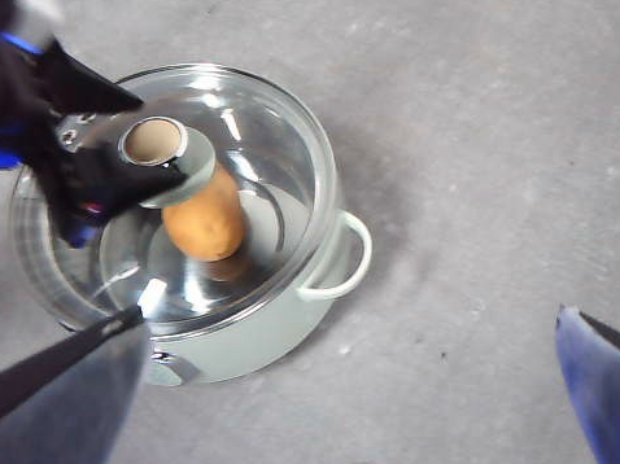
How far is the lid located at (254,145) from where the picture was taken? I need it in centimeters. Round it. 52 centimetres
what depth is the pot located at (319,274) at
I need it in centimeters. Round it. 43 centimetres
distance camera the potato located at (204,222)
I need it in centimeters. Round it. 47 centimetres
The surface at (75,306): more than 30 centimetres from the lens or not? Return a boolean. True
Can you tell if the surface at (55,419) is more than 7 centimetres away from the camera? Return a boolean. True
